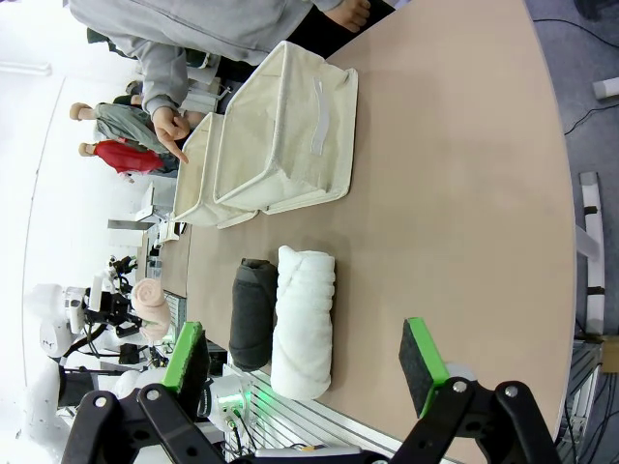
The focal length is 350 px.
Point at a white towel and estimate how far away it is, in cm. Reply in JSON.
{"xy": [304, 331], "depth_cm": 45.9}
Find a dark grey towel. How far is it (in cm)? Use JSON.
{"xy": [254, 289], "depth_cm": 61.3}
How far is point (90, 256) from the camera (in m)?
4.07
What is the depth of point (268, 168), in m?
0.45
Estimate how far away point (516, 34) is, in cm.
28.9
